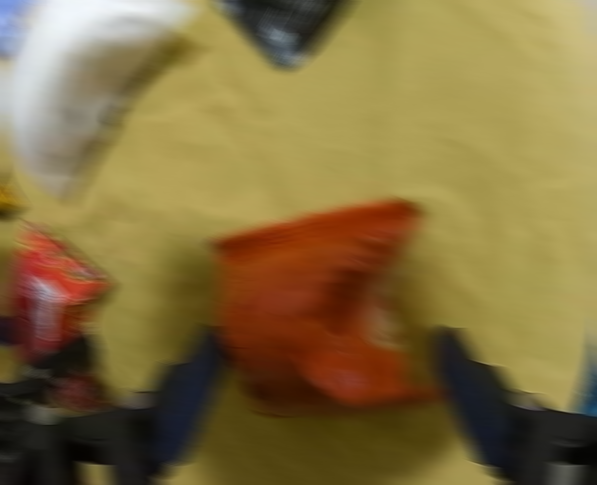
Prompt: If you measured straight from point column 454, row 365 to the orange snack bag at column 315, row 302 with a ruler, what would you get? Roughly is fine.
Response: 5 cm

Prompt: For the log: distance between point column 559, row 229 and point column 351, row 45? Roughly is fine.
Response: 12 cm

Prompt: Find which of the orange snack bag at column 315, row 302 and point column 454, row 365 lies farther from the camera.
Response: the orange snack bag at column 315, row 302

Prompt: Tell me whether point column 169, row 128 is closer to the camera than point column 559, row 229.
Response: no

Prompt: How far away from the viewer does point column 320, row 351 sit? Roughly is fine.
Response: 11 cm

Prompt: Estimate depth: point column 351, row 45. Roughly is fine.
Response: 12 cm

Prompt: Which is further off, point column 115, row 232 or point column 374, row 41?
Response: point column 115, row 232

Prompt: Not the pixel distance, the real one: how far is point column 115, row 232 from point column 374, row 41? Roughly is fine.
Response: 15 cm

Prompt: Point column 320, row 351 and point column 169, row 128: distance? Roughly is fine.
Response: 12 cm

